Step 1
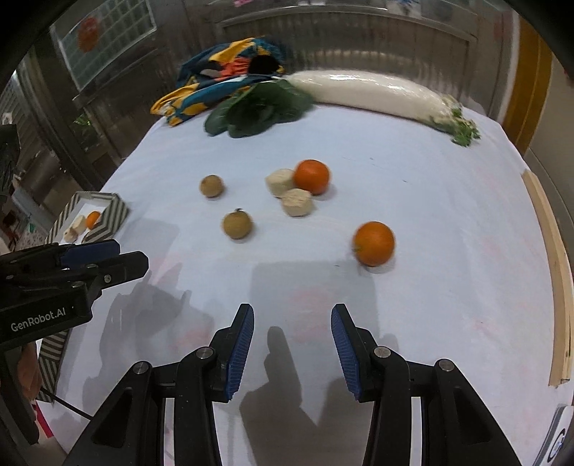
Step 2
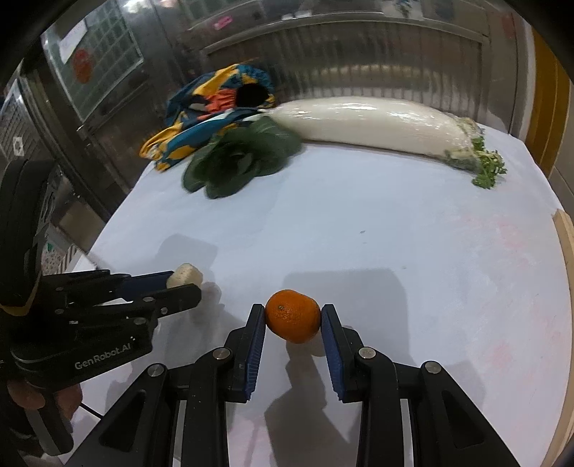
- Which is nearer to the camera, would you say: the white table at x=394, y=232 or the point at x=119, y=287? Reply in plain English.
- Looks like the point at x=119, y=287.
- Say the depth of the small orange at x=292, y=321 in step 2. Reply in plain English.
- It's 0.110 metres away.
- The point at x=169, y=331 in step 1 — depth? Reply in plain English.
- About 0.158 metres from the camera.
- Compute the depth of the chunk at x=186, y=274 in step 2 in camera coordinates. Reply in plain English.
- Approximately 0.162 metres.
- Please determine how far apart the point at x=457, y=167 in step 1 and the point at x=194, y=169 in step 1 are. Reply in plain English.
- Roughly 0.352 metres.
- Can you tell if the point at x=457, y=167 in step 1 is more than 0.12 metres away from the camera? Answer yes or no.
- Yes.
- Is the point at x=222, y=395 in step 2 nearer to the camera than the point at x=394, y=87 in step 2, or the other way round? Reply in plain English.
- The point at x=222, y=395 in step 2 is in front.
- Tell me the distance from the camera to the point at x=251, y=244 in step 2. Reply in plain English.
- It's roughly 0.208 metres from the lens.
